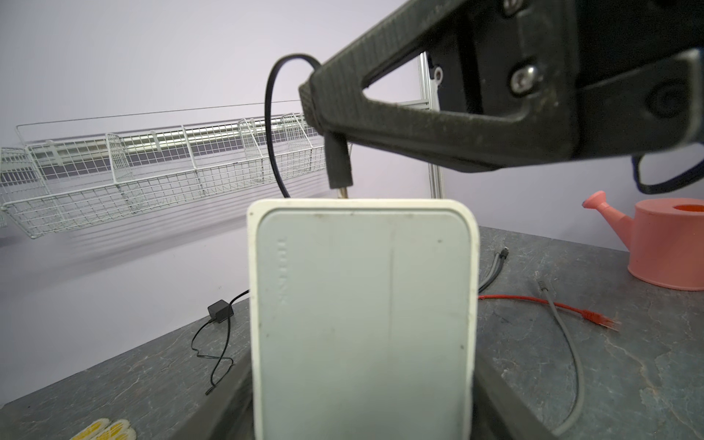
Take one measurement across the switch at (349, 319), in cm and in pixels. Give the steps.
Physical size ≈ 6.5 cm
Opposite edges: (250, 319), (476, 319)
Apparent size = 476 - 250 = 226 px
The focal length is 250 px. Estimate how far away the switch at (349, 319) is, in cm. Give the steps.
Distance = focal length * physical size / apparent size = 250 * 6.5 / 226 = 7.2 cm
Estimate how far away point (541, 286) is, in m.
0.455
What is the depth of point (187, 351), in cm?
47.9
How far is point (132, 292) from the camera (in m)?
0.533
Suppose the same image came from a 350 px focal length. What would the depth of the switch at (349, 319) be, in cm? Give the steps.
Distance = focal length * physical size / apparent size = 350 * 6.5 / 226 = 10.1 cm
